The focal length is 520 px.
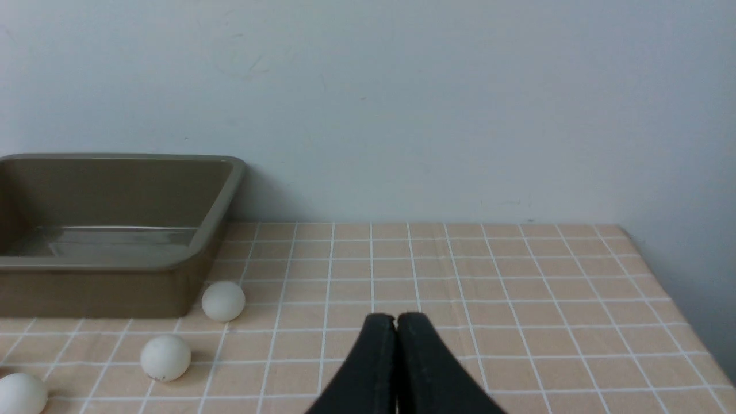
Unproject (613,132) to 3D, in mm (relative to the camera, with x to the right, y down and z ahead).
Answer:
(274, -98, 614)

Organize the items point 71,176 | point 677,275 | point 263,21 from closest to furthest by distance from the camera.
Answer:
point 263,21, point 71,176, point 677,275

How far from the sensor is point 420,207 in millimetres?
673

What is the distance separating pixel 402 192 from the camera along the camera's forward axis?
662 mm

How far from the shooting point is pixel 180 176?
0.631 m

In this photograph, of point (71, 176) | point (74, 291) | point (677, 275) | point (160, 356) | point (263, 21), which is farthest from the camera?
point (677, 275)

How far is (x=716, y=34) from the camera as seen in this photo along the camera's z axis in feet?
1.816

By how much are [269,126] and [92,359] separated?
30.5 centimetres

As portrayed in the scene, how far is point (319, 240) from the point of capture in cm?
64.2

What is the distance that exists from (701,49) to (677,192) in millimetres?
177

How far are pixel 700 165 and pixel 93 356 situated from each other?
69.3 centimetres

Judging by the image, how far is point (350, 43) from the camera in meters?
0.564

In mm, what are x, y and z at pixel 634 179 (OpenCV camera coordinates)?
(314, -45, 645)

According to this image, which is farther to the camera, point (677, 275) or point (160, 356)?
point (677, 275)

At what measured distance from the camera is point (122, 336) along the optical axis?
498mm

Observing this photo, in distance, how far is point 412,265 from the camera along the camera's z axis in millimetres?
596

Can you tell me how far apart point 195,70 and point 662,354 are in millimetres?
556

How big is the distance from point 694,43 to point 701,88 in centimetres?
5.4

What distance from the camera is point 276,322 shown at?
51.5 centimetres

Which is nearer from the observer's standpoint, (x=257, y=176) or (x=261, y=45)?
(x=261, y=45)

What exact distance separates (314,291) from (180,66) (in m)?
0.289

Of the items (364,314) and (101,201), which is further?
(101,201)

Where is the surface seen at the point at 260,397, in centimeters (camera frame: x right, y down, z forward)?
(-9.9, 15.1, 43.7)
